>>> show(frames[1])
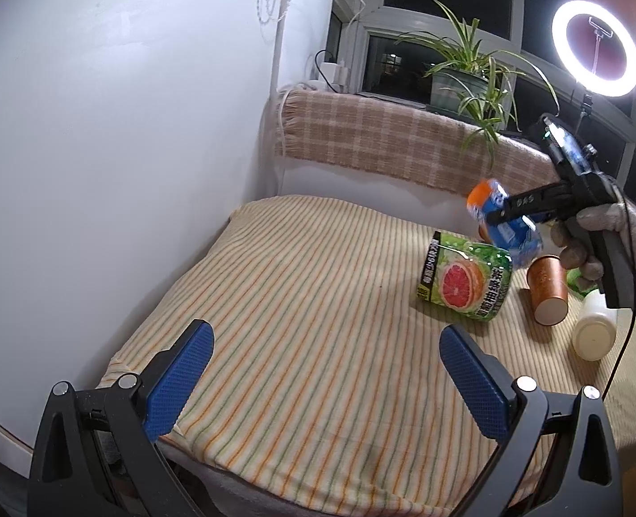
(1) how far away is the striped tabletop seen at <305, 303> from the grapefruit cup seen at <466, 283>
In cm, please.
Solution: They're about 16.4 cm apart.
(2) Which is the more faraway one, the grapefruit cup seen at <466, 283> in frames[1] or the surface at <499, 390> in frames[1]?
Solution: The grapefruit cup seen at <466, 283> in frames[1] is further away.
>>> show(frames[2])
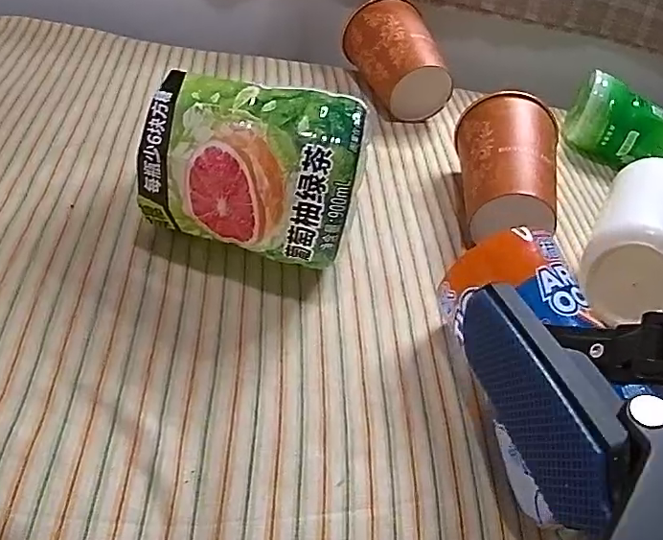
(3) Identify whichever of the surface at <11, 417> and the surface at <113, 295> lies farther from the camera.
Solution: It would be the surface at <113, 295>.
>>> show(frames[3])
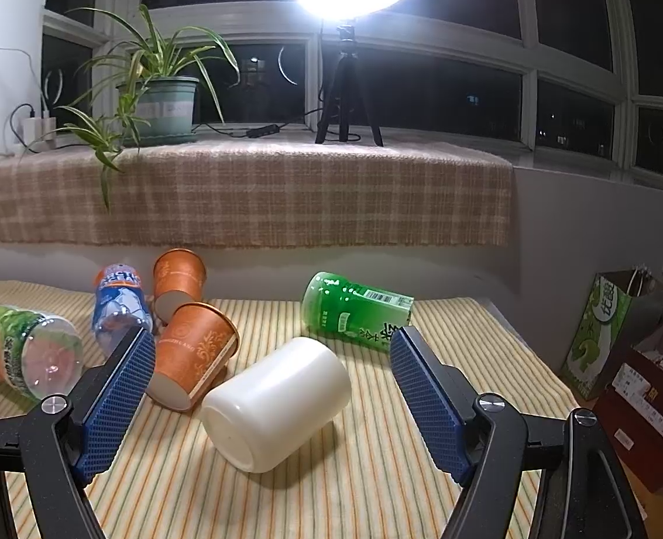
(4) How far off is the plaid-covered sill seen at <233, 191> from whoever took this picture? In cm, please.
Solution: The camera is 44.6 cm from the plaid-covered sill seen at <233, 191>.
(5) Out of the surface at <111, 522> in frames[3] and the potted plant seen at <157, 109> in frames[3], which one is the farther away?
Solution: The potted plant seen at <157, 109> in frames[3], by depth.
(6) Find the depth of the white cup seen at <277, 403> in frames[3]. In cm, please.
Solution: 22.2 cm.
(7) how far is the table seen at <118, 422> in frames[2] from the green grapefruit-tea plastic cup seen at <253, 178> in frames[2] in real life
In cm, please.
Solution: Straight line: 11.5 cm.
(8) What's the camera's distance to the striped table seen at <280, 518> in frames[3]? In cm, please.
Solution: I'd estimate 19.9 cm.
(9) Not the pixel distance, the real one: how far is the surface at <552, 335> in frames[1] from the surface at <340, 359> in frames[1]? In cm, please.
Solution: It comes to 29.3 cm.
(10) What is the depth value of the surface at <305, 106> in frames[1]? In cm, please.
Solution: Maybe 45.0 cm.
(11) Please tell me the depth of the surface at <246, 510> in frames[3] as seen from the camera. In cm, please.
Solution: Approximately 20.1 cm.
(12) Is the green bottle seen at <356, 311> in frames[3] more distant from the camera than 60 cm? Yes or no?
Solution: no
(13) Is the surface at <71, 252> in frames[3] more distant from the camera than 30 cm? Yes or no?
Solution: yes
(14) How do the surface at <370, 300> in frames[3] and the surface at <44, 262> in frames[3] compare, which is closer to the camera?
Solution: The surface at <370, 300> in frames[3] is the nearer one.
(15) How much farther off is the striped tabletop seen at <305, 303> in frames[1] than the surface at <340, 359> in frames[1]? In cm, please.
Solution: Around 5.1 cm, I think.
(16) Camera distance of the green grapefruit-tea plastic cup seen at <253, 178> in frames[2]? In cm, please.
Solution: I'd say 24.5 cm.
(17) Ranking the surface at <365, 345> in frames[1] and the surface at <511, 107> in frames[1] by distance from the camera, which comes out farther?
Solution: The surface at <511, 107> in frames[1] is further away.
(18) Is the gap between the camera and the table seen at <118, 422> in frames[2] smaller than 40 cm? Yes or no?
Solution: yes
